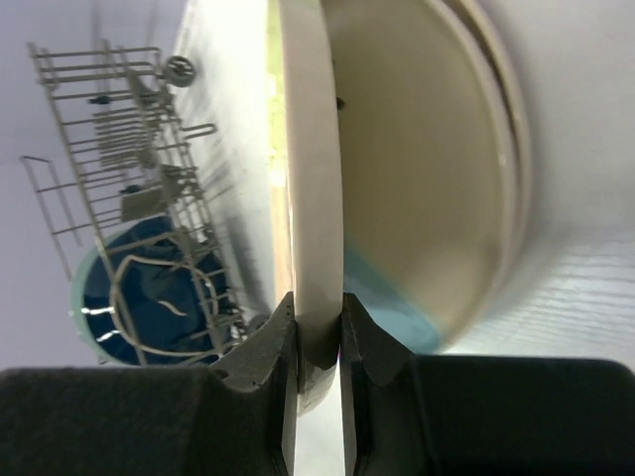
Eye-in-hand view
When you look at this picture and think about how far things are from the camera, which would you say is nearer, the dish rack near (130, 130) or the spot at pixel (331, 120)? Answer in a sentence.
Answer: Of the spot at pixel (331, 120) and the dish rack near (130, 130), the one nearer the lens is the spot at pixel (331, 120).
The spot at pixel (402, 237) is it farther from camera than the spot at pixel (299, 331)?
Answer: Yep
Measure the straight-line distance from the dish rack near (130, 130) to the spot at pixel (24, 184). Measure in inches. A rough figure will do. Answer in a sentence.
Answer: The distance from the dish rack near (130, 130) to the spot at pixel (24, 184) is 12 inches.
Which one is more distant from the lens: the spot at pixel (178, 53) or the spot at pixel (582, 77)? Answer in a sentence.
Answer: Between the spot at pixel (178, 53) and the spot at pixel (582, 77), the one lying at greater depth is the spot at pixel (178, 53).
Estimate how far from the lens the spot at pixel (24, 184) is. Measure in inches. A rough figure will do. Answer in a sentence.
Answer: The spot at pixel (24, 184) lies at roughly 33 inches from the camera.
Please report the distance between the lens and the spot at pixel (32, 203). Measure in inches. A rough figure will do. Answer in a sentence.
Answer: The range from the camera to the spot at pixel (32, 203) is 33 inches.
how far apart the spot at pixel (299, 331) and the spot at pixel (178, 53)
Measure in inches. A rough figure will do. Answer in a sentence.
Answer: A straight line from the spot at pixel (299, 331) to the spot at pixel (178, 53) would be 20 inches long.
